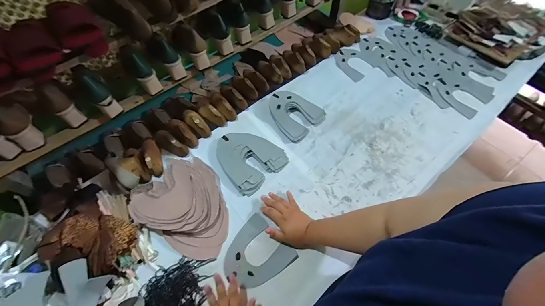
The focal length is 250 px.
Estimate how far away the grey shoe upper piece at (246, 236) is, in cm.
64.2
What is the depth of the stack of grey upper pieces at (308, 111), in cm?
85.0
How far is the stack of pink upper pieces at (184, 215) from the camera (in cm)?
70.1
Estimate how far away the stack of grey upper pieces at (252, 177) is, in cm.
77.3
